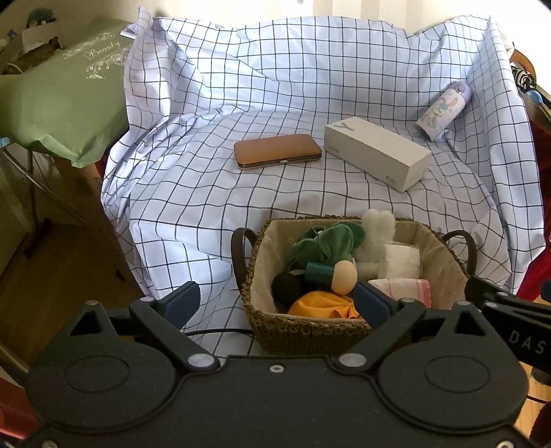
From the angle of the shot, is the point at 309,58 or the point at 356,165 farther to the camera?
the point at 309,58

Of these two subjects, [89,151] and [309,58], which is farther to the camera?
[309,58]

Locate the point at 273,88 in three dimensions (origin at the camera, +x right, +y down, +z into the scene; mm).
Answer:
(-12, -337, 573)

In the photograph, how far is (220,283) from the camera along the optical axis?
376 millimetres

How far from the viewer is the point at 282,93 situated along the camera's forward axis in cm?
58.2

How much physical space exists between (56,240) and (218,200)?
1.389m

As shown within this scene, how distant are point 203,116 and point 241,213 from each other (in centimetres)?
33.3

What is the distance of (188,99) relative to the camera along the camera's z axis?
54.7cm

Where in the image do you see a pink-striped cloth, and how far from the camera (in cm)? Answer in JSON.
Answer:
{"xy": [406, 288], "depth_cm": 22.5}

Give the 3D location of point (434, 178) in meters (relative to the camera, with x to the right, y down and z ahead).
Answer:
(0.278, -0.083, 0.392)

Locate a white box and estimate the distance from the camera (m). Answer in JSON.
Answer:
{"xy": [377, 153], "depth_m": 0.371}

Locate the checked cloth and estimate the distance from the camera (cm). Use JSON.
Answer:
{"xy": [214, 193], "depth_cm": 37.8}

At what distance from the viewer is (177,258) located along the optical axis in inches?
14.56

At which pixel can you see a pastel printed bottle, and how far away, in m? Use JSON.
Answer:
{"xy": [443, 110], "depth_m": 0.462}

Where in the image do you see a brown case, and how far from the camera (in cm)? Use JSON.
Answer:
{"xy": [277, 151], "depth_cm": 43.0}

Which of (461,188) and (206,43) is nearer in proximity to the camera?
(461,188)

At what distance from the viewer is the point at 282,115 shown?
0.580 meters

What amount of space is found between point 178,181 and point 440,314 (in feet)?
1.339

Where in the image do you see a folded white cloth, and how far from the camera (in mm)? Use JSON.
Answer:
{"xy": [399, 262], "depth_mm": 281}

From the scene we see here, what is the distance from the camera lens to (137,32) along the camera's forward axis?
371mm

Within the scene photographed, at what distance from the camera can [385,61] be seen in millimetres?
497

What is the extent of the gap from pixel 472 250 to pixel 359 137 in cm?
25.9

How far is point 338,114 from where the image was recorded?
1.984 ft
